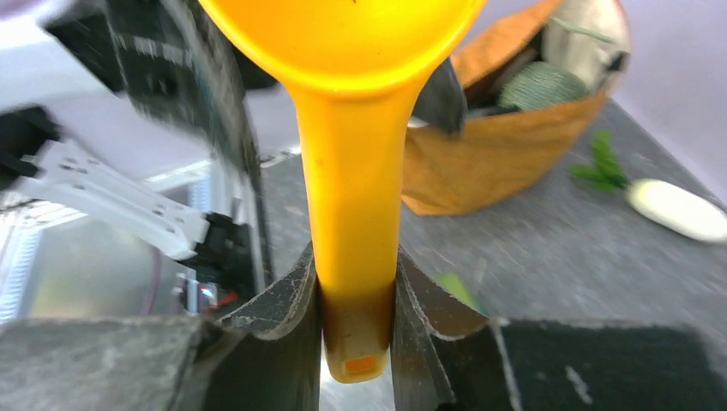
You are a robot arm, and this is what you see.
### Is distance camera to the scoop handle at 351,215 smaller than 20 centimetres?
Yes.

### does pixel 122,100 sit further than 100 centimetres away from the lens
No.

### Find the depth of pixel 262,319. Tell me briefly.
Estimated at 7.6 centimetres.

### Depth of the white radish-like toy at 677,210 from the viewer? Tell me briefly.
About 52.4 centimetres from the camera.

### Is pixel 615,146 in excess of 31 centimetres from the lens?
Yes.

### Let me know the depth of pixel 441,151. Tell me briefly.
It's roughly 50.1 centimetres from the lens.

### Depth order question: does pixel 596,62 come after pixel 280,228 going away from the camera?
No.

